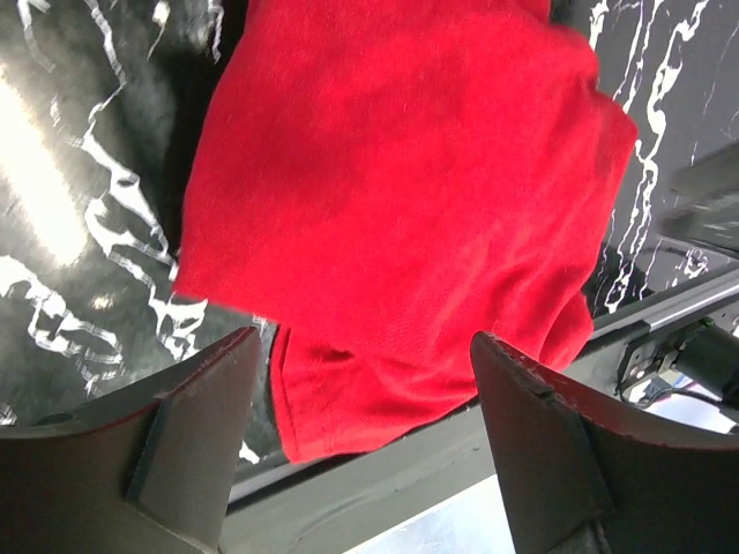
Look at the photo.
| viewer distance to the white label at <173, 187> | white label not visible |
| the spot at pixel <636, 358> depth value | 46 cm |
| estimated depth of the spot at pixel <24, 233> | 18 cm |
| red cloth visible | yes |
